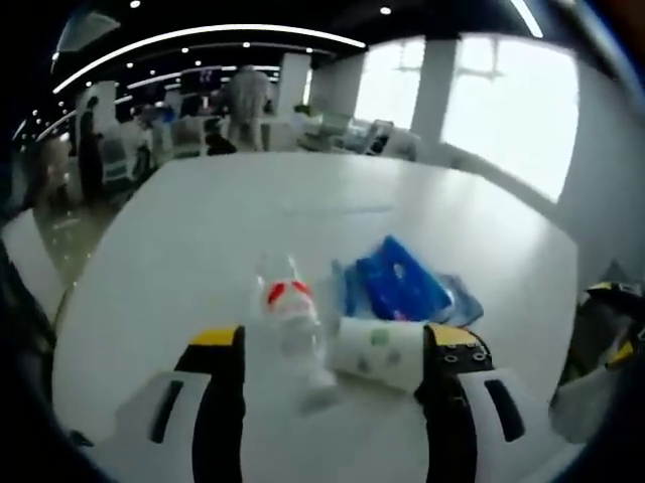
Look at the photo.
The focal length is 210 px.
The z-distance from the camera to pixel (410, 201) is 61.7 cm.
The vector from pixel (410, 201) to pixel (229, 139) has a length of 244.2 cm.
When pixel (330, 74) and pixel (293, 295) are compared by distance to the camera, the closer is pixel (293, 295).
